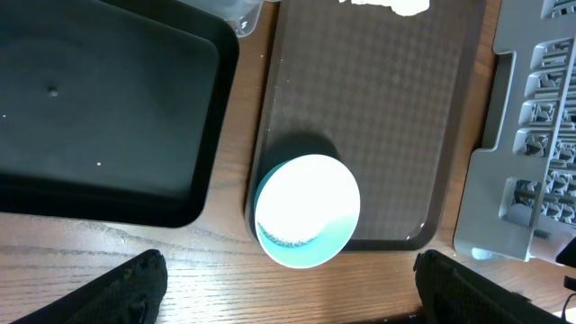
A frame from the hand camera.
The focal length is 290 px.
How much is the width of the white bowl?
Approximately 11.5 cm.
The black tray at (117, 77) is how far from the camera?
Approximately 25.5 cm.
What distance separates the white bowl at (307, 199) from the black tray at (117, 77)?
Approximately 22.2 cm.
